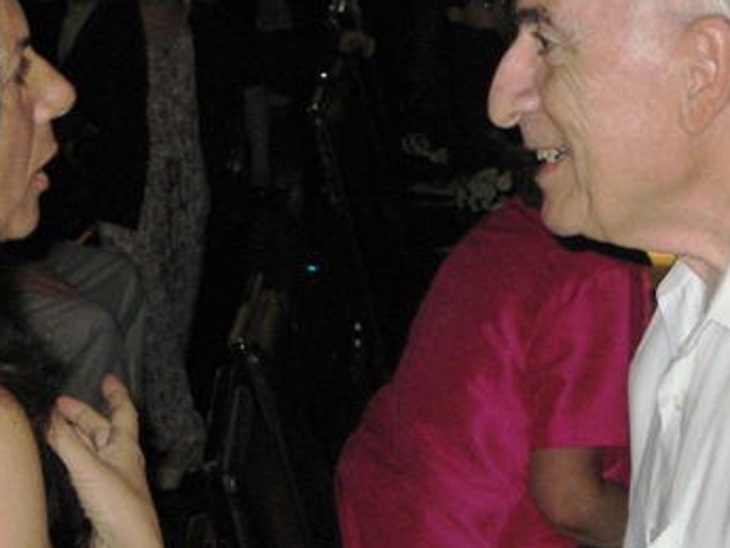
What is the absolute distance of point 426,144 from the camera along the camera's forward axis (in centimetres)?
540

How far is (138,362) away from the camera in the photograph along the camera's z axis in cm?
359

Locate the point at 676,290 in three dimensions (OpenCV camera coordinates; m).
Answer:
(0.28, 0.02, 1.62)

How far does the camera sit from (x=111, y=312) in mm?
3532

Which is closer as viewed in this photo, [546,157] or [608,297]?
[546,157]

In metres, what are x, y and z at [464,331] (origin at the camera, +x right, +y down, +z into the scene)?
(0.13, 0.08, 2.45)

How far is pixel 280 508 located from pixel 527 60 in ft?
2.72

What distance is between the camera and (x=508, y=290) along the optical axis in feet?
7.95

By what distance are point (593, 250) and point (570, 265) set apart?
0.04 m

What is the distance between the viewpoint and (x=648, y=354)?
5.52 ft

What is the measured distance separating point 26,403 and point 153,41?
3332 mm

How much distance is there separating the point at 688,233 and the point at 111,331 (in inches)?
70.0

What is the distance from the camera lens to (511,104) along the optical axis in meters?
1.55

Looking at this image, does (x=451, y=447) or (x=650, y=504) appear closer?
(x=650, y=504)

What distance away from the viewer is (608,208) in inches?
59.1

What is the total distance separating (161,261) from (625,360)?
2.47 m

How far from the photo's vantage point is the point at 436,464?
2.48 m

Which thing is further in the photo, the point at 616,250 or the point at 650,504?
the point at 616,250

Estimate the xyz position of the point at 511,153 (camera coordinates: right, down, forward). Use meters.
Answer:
(0.38, -0.31, 4.64)

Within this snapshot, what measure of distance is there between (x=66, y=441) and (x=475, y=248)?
1.06m

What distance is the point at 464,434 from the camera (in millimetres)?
2467
